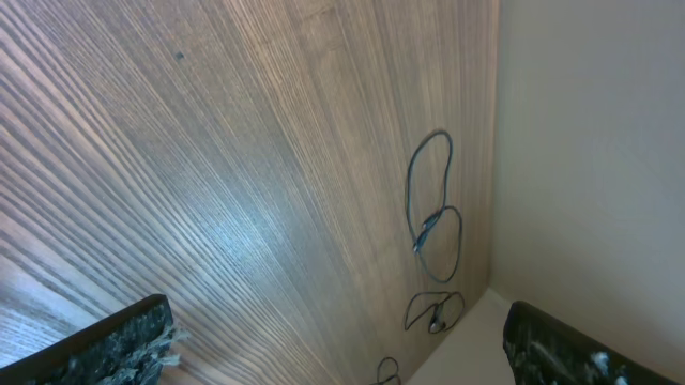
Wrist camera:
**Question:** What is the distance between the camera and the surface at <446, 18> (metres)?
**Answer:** The depth is 0.444 meters.

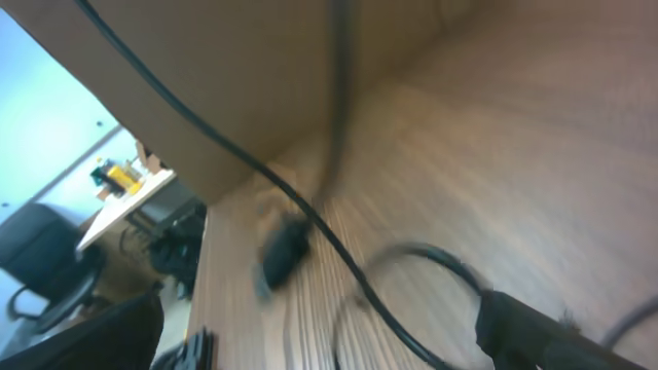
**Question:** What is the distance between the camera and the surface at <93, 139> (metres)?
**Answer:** The depth is 2.092 meters.

